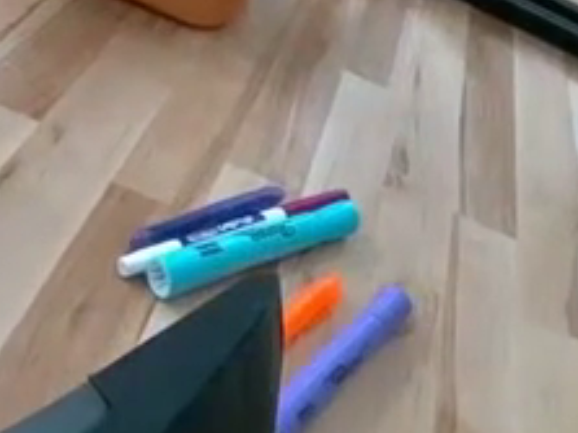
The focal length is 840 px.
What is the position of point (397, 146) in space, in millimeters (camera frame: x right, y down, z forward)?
(70, -44, 528)

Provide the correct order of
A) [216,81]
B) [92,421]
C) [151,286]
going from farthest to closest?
[216,81]
[151,286]
[92,421]

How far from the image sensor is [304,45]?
577 millimetres

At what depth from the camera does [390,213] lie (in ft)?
1.562

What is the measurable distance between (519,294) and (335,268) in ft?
0.378

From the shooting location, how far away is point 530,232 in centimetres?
51.4

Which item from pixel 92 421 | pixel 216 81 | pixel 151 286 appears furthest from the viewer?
pixel 216 81

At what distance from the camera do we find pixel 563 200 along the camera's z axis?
1.830 feet

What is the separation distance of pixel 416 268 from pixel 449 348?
0.052 m

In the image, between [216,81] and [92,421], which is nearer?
[92,421]

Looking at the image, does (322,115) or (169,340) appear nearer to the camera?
(169,340)

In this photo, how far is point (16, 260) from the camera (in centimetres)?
36.3

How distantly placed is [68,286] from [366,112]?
9.86 inches

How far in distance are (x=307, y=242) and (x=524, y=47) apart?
0.395 m

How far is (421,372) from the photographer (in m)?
0.397

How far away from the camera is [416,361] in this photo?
400mm

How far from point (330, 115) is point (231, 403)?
453 millimetres

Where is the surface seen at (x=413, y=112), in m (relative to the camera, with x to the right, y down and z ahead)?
(0.086, -0.071, 0.567)

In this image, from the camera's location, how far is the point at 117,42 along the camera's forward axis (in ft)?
1.636

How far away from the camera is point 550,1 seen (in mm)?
765

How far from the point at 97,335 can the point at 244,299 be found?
265 millimetres

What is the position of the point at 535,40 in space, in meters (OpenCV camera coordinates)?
(0.227, -0.162, 0.745)

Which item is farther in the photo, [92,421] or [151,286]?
[151,286]
